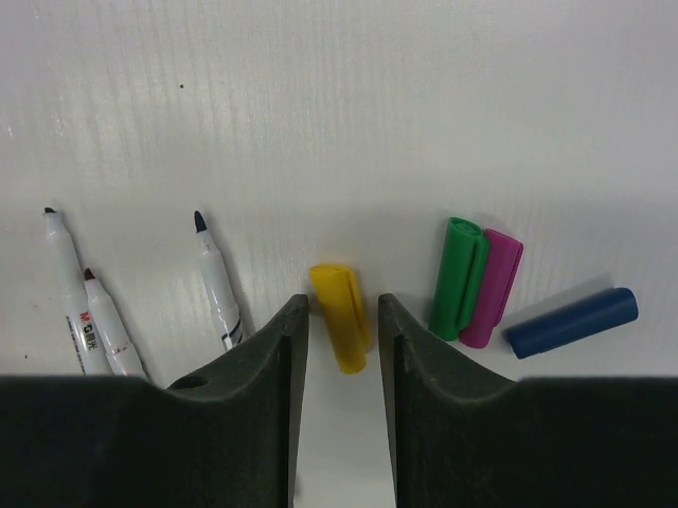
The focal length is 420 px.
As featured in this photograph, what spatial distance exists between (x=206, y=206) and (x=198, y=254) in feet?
0.057

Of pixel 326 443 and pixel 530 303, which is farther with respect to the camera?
pixel 326 443

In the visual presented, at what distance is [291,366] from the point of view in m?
0.094

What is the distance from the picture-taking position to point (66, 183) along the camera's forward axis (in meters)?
0.142

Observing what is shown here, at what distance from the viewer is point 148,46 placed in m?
0.125

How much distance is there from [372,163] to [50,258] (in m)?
0.122

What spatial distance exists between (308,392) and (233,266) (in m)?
0.059

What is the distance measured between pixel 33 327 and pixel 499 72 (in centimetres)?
19.2

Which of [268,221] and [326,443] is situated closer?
[268,221]

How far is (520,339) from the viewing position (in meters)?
0.144

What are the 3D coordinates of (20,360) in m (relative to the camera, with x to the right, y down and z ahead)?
(-0.133, 0.041, 0.168)

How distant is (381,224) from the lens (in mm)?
140

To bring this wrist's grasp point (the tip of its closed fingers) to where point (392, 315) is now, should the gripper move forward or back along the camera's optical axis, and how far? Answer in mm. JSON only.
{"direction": "back", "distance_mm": 30}

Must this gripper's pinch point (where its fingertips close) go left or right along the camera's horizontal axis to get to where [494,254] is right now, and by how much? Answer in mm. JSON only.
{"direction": "right", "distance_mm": 48}

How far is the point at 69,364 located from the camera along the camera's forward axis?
16.7 cm

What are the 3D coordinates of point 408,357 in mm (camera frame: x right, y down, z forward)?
(13, 21, 90)

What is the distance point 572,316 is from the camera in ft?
0.462

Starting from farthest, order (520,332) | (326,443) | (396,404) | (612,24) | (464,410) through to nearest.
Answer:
(326,443)
(520,332)
(612,24)
(396,404)
(464,410)

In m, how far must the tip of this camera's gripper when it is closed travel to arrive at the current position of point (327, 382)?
0.035

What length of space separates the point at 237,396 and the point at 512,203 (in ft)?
0.354

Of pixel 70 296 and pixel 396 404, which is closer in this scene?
pixel 396 404

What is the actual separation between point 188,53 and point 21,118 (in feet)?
0.202

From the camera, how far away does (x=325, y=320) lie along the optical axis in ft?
0.494

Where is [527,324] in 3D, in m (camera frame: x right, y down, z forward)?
(0.064, 0.023, 0.146)

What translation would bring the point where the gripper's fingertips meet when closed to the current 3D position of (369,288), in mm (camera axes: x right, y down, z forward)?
(9, -6, -2)

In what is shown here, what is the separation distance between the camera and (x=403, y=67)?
12.3 cm

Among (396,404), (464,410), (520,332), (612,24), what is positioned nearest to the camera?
(464,410)
